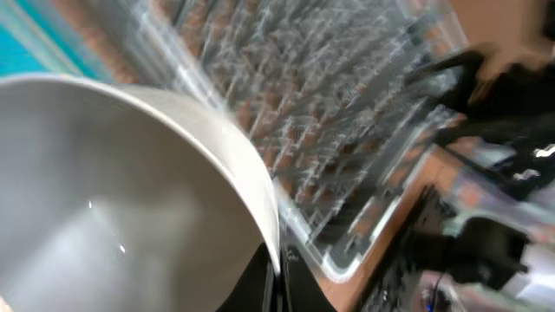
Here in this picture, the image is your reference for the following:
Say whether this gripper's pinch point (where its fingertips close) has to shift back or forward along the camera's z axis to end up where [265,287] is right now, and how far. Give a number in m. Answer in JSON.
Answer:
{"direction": "back", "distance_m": 0.031}

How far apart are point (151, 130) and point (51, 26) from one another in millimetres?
244

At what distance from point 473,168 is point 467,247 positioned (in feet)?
0.771

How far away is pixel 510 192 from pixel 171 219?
8.90 inches

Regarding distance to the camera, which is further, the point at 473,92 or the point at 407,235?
the point at 407,235

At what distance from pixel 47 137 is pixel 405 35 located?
596mm

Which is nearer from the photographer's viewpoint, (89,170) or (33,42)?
(89,170)

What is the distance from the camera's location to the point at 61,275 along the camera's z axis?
0.384 ft

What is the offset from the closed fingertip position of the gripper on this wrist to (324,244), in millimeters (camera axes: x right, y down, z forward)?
(58, 74, 251)

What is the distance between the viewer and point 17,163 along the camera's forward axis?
4.13 inches

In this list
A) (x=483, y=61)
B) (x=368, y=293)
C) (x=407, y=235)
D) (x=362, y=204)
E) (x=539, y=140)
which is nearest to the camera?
(x=539, y=140)

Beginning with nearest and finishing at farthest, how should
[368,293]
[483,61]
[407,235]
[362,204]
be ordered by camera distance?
[483,61] → [362,204] → [368,293] → [407,235]

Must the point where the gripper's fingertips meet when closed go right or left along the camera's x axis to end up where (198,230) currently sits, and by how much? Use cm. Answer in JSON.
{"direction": "left", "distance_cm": 4.0}

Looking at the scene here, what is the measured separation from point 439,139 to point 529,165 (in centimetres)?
5.9

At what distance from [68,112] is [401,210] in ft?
1.676

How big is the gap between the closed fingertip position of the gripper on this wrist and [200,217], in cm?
6.2

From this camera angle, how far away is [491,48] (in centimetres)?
67.3

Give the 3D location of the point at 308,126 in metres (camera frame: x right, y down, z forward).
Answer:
(0.044, -0.046, 0.416)

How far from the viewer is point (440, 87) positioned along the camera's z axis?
0.274 m

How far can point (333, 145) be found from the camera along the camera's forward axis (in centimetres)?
43.1

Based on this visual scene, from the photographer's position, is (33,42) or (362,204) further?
(362,204)

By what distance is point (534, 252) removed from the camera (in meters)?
0.356

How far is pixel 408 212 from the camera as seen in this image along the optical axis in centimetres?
51.3

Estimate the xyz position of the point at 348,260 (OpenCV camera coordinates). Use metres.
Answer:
(0.077, 0.113, 0.308)

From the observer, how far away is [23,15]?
10.33 inches

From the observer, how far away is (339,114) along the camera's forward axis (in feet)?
1.465

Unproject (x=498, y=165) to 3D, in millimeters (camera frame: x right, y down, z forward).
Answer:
(154, 6, 196)
